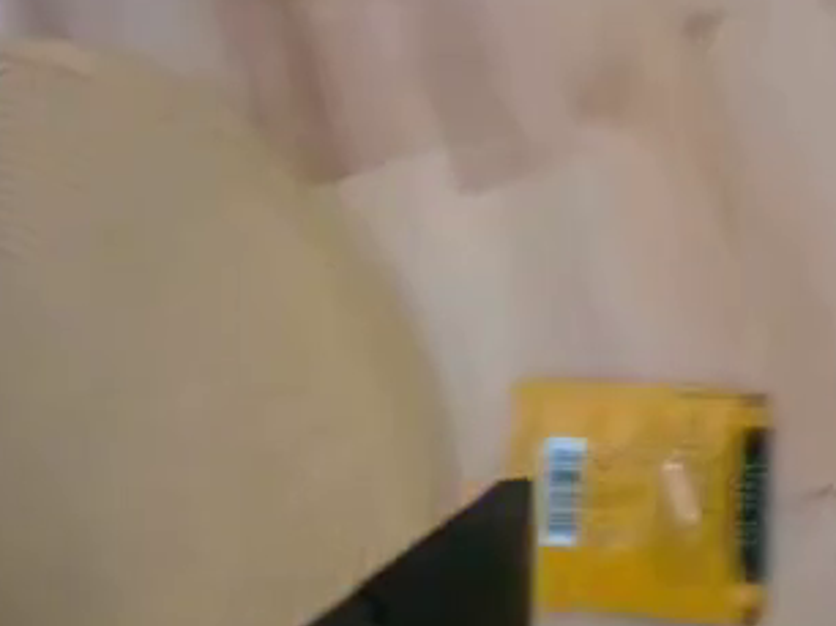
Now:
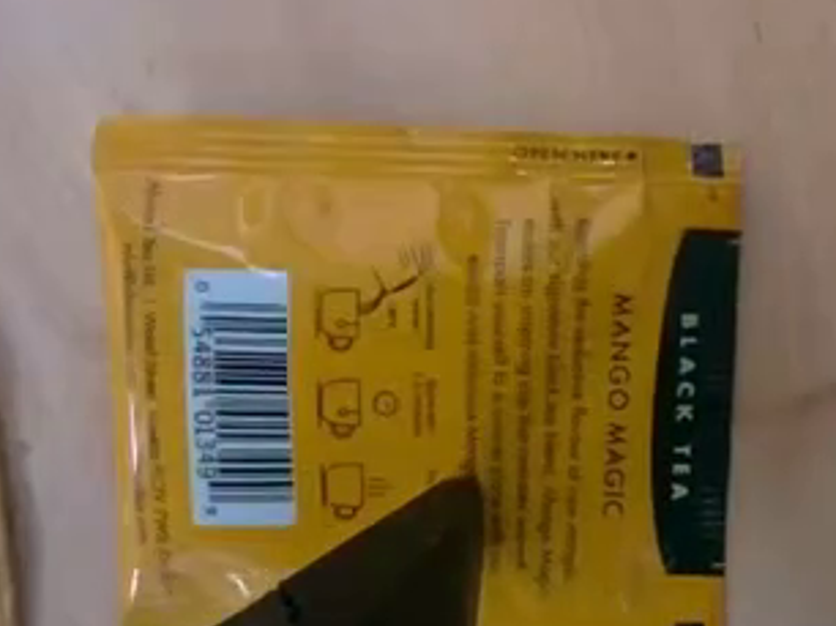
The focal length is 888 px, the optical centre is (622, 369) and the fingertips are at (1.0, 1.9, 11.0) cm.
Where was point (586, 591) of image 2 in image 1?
[699, 590]
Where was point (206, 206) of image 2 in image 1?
[557, 411]
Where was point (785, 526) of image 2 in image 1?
[793, 560]
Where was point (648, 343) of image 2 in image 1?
[729, 474]
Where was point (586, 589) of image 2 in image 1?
[699, 589]
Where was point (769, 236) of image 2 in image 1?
[785, 431]
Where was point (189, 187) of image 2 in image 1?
[552, 404]
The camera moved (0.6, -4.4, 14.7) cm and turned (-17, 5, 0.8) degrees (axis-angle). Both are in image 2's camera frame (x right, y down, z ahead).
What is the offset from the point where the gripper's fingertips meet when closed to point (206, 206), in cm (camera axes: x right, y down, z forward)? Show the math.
Match in image 1: (557, 411)
Lens distortion: small
Corrected for the turn = (557, 411) rotated by (17, -5, -0.8) degrees = (473, 143)
Parallax in x = 473 - 206 = 267 px
Pixels from centre = 473 - 622 = -149 px
Depth = (focal length * move right - pixels from centre * move ahead) / parallax = (888 * 0.6 - (-149) * 14.7) / 267 = (532.8 - (-2190.3)) / 267 = 2723.1 / 267 = 10.2 cm
Right of the camera = (x - centre x) * depth / focal length = (206 - 622) * 10.2 / 888 = -4.8 cm
Down from the camera = (y - centre y) * depth / focal length = (206 - 369) * 10.2 / 888 = -1.9 cm
Offset = (right, down, depth) - fingertips = (-4.8, -1.9, 10.2) - (1.0, 1.9, 11.0) = (-5.8, -3.8, -0.8) cm
If I closed now, would that point be between the fingertips? no
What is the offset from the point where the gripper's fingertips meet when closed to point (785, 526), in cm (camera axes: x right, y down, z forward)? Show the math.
Match in image 1: (793, 560)
Lens distortion: small
Corrected for the turn = (793, 560) rotated by (17, -5, -0.8) degrees = (712, 291)
Parallax in y = 291 - 526 = -235 px
Pixels from centre = 291 - 369 = -78 px
Depth = (focal length * move down - pixels from centre * move ahead) / parallax = (888 * (-4.4) - (-78) * 14.7) / (-235) = (-3907.2 - (-1146.6)) / (-235) = -2760.6 / (-235) = 11.7 cm
Right of the camera = (x - centre x) * depth / focal length = (785 - 622) * 11.7 / 888 = 2.1 cm
Down from the camera = (y - centre y) * depth / focal length = (526 - 369) * 11.7 / 888 = 2.1 cm
Offset = (right, down, depth) - fingertips = (2.1, 2.1, 11.7) - (1.0, 1.9, 11.0) = (1.1, 0.2, 0.7) cm
If I closed now, would that point be between the fingertips? maybe
